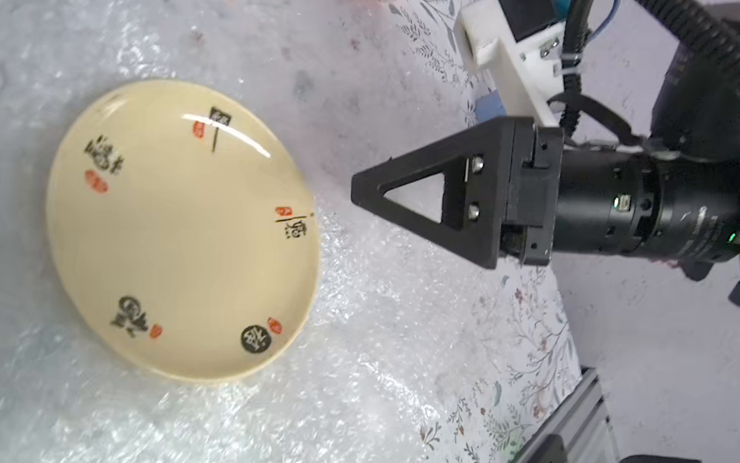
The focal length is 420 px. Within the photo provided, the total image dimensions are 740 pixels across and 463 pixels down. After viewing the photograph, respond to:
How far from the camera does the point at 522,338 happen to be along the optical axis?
1.662 feet

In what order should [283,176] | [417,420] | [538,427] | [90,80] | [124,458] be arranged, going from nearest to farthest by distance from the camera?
[124,458]
[90,80]
[283,176]
[417,420]
[538,427]

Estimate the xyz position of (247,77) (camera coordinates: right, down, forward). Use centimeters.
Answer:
(-8.4, -9.6, 28.3)

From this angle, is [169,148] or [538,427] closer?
[169,148]

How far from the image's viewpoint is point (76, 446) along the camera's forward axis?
0.16 m

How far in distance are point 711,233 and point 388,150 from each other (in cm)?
23.4

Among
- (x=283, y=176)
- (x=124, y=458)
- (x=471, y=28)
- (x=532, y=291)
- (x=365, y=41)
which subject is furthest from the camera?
(x=532, y=291)

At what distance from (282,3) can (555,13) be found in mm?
197

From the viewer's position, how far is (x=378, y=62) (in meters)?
0.41

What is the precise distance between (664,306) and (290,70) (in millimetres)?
593

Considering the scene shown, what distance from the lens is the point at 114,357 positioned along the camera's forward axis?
0.592 ft

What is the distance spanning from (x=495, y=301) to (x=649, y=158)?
0.891 feet

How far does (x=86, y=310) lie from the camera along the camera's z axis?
175 millimetres

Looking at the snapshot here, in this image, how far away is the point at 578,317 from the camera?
0.68 metres

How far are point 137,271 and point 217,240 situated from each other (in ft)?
0.16

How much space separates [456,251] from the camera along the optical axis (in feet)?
0.69

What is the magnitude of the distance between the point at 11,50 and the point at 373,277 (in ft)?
0.81

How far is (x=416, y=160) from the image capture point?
21.0 centimetres

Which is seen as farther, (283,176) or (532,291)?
(532,291)

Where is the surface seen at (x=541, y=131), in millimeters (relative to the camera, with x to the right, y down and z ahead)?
(75, -40, 196)

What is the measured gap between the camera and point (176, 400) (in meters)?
0.20

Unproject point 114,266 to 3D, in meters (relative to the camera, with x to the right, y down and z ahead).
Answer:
(-0.124, 0.016, 0.191)

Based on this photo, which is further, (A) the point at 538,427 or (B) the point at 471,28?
(A) the point at 538,427
